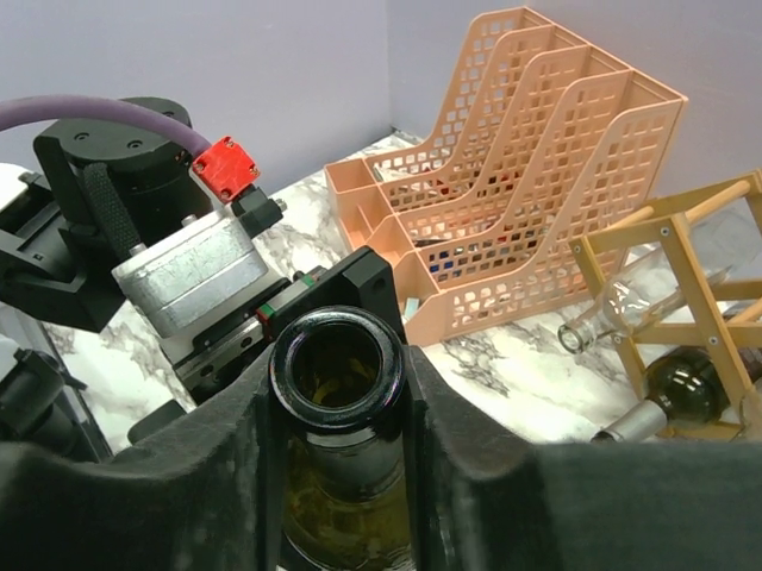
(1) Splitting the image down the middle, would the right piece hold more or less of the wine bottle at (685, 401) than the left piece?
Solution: more
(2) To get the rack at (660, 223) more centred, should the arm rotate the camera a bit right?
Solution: yes
